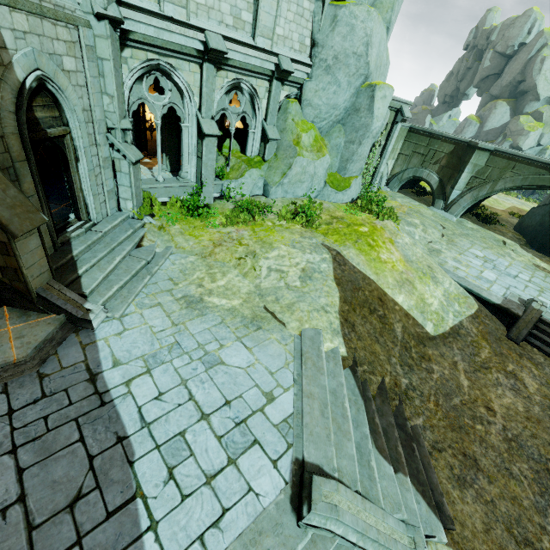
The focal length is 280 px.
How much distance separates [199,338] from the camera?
6871 mm

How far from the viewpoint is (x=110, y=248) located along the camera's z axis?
8.29 meters

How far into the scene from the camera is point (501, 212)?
24516 millimetres

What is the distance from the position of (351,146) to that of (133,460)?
47.5 feet

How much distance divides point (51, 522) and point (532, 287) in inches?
723

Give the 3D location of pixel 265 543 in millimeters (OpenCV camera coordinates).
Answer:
(-145, 3952, 4047)

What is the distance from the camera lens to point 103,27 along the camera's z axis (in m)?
7.04

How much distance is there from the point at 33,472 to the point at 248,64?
12802 millimetres

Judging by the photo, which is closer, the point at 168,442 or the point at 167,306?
the point at 168,442

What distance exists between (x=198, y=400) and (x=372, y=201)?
14.0 m

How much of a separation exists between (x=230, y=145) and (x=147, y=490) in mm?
12082

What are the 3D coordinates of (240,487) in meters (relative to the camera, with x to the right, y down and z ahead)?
(-0.58, 3.52, 4.55)

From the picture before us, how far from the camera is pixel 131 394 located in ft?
17.8

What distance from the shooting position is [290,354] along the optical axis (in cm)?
701

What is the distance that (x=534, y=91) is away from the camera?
37156mm

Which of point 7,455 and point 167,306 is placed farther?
point 167,306

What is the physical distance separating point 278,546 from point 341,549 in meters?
1.10

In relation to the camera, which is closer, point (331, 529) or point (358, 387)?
point (331, 529)

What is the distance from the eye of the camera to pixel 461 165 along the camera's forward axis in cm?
1905

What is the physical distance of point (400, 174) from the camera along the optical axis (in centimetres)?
2203

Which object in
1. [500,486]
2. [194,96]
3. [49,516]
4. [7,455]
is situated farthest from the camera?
[194,96]

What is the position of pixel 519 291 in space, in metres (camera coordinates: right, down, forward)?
(11.21, 0.77, 12.61)

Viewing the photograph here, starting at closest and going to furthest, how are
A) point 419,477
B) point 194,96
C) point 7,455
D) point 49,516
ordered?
point 49,516 → point 7,455 → point 419,477 → point 194,96
